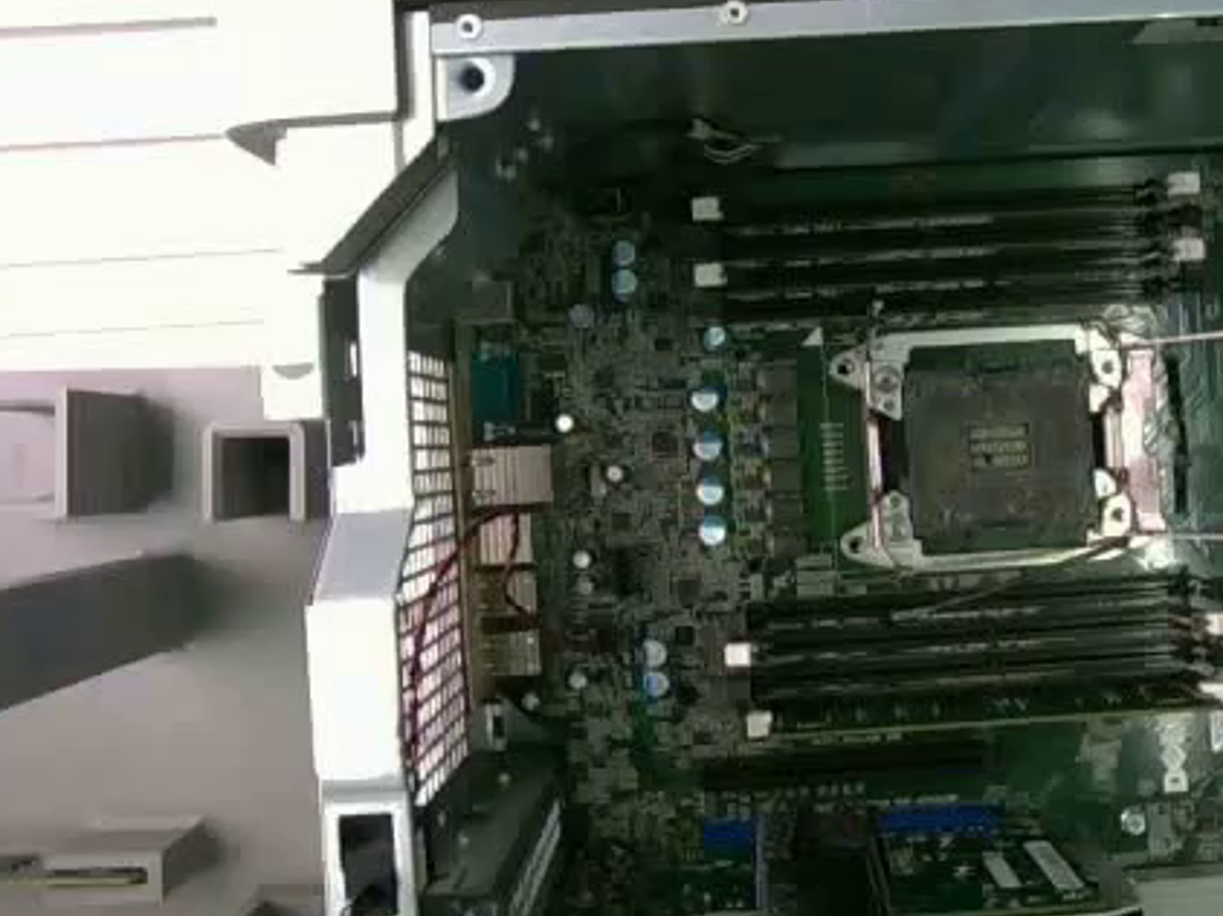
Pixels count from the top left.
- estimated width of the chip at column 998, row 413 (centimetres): 6
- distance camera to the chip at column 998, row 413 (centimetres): 36
